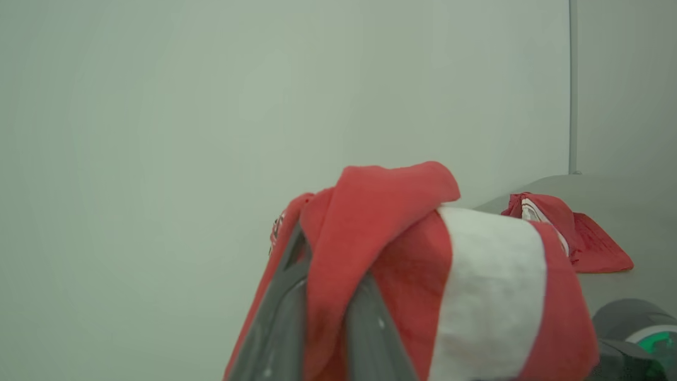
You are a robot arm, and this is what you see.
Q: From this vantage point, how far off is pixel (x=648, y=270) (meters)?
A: 0.518 meters
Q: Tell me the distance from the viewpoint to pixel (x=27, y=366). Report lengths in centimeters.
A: 39.2 centimeters
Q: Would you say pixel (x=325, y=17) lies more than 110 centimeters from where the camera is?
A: nope
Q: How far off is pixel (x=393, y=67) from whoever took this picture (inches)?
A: 30.6 inches
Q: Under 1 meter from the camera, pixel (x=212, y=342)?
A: yep
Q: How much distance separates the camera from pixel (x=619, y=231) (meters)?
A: 0.680 meters
